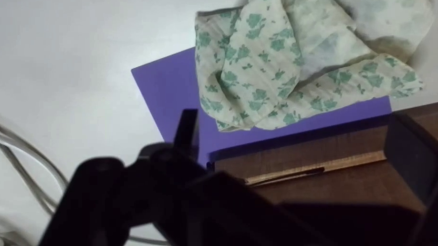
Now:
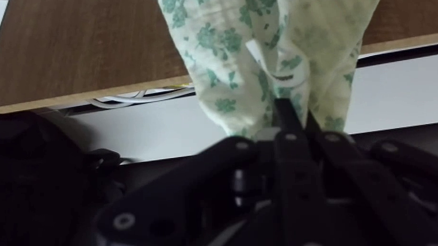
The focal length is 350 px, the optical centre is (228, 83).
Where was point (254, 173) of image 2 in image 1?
on the gripper
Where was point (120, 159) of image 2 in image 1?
out of view
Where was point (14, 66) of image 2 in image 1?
out of view
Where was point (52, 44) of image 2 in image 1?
out of view
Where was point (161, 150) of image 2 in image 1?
out of view
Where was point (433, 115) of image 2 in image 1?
out of view
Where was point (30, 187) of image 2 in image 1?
out of view
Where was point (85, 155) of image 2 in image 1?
out of view
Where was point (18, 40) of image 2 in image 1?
out of view
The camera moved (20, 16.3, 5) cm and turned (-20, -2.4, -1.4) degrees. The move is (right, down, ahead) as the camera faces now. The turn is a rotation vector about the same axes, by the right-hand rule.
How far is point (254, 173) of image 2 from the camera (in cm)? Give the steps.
Same point in image 1: it moves with the camera, so can't triangulate
Depth by eye ≈ 12.2 cm
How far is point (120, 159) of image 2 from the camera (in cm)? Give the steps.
Same point in image 1: out of view, so can't triangulate
Depth by eye ≈ 71.6 cm
